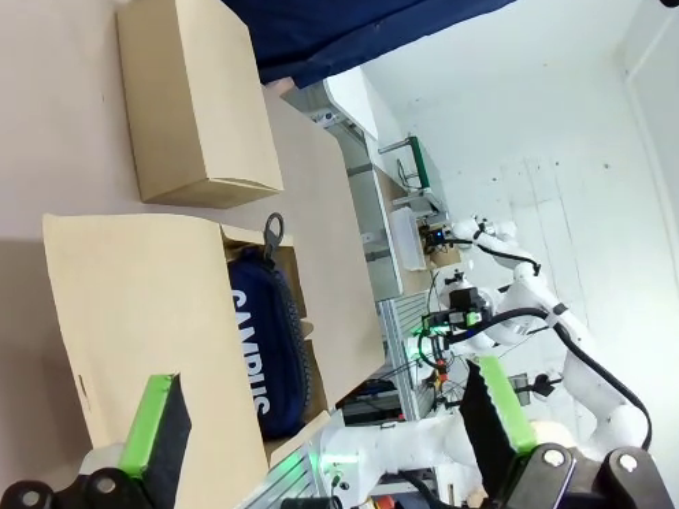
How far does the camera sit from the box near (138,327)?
Approx. 33.1 centimetres
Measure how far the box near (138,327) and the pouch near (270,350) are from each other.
Approx. 24.2 centimetres
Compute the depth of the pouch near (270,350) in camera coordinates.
Approx. 55.7 centimetres
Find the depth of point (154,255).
Approx. 36.6 centimetres
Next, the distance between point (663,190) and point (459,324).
Approx. 302.2 centimetres
